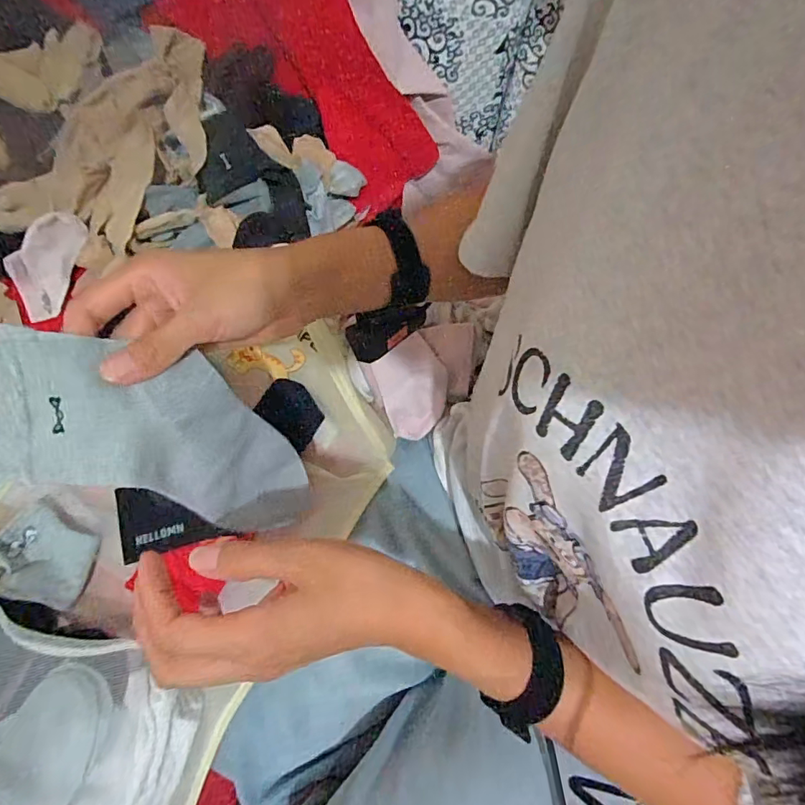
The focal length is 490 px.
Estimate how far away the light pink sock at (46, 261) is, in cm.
60.1
